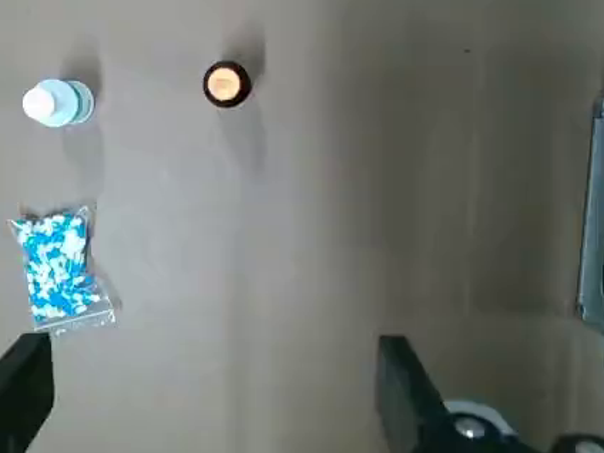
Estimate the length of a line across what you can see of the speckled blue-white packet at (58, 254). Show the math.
Actual size ≈ 13.4 cm
Opposite edges: (49, 215), (76, 327)
Size in pixels = √((76 - 49)² + (327 - 215)²) = 115 px
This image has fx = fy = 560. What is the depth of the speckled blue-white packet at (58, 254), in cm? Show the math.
Depth = focal length · actual size / size in pixels = 560 · 13.4 / 115 = 65.3 cm
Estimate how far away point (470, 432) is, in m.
0.09
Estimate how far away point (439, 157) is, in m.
0.60
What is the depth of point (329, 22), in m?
0.58
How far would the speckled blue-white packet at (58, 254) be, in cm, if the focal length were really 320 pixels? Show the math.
Depth = focal length · actual size / size in pixels = 320 · 13.4 / 115 = 37.3 cm
